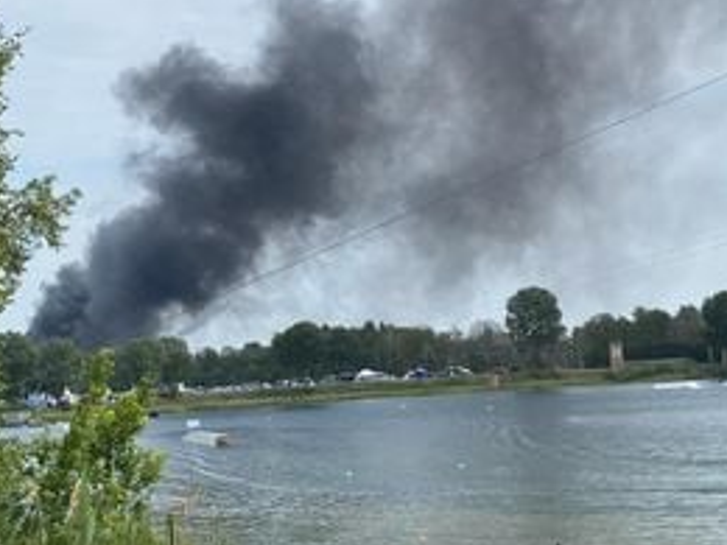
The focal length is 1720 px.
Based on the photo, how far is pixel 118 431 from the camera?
17.9 m

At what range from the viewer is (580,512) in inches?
1757

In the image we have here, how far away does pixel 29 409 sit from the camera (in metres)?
24.3

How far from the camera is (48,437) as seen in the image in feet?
65.0

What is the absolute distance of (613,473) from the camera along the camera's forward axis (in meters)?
61.7

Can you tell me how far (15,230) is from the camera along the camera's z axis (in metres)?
23.1

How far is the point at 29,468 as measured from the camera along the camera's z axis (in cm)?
1965

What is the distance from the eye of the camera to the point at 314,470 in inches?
2654

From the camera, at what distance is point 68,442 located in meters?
17.9
